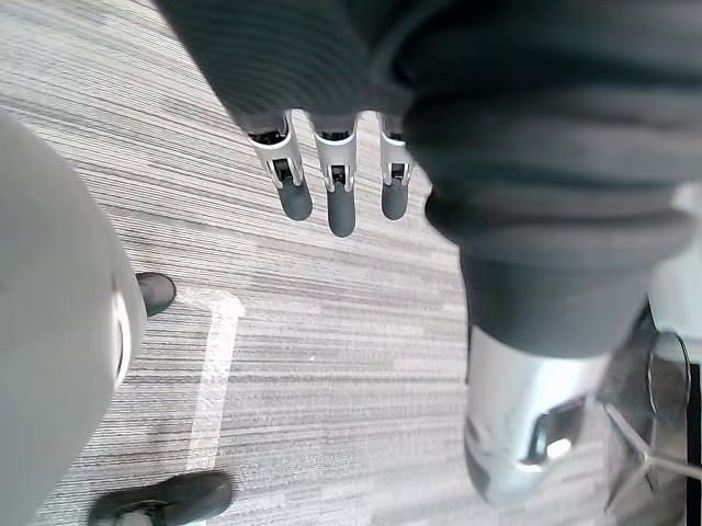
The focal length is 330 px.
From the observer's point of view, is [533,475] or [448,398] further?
[448,398]

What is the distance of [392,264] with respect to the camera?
0.666m

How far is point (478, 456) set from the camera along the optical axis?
8.6 cm

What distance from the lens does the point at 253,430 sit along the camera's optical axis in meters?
0.527

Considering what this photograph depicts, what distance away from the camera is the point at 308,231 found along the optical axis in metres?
0.592

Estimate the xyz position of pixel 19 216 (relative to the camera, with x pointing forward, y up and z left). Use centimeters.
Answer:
(13.2, 2.3, 13.8)

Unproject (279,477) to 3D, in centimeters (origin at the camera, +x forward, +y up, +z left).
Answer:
(54.0, -33.3, 13.2)

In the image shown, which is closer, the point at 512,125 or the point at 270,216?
the point at 512,125

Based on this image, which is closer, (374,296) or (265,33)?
(265,33)

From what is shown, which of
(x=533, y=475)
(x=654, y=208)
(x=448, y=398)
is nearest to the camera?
(x=654, y=208)

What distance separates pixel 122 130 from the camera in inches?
19.25

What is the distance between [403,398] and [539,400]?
2.087 feet

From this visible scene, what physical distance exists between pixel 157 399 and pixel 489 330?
540mm

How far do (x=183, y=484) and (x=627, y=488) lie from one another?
3.946ft

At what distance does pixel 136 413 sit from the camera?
1.505 ft

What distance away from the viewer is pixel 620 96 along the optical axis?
44mm

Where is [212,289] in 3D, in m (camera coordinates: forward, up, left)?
(0.516, -0.027, 0.231)

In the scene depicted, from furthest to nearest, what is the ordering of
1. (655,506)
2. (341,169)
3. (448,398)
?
(655,506) → (448,398) → (341,169)

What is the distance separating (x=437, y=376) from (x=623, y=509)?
2.732ft

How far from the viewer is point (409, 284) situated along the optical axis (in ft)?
2.240

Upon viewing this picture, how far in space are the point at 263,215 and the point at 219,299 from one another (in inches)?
6.15

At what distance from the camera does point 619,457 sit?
1016 millimetres

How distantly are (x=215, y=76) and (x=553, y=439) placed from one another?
10.0cm
